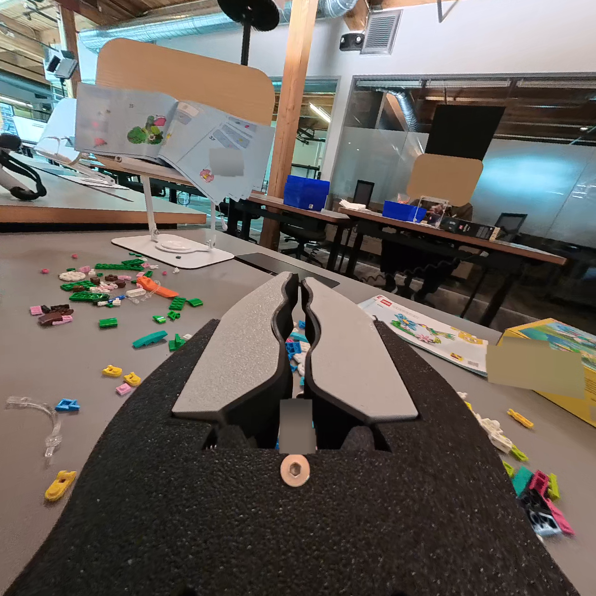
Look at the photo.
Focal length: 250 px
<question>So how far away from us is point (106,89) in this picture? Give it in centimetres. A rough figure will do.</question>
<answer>Estimated at 48 centimetres.</answer>
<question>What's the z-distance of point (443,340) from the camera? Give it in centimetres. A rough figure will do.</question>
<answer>It's roughly 41 centimetres from the lens.</answer>
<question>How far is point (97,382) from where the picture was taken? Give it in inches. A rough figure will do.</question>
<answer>It's 8 inches away.</answer>
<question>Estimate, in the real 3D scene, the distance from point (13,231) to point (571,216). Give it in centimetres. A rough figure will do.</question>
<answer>The distance is about 427 centimetres.</answer>
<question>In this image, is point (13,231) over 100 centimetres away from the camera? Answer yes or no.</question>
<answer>No</answer>
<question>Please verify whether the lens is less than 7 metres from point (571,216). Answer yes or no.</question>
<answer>Yes</answer>
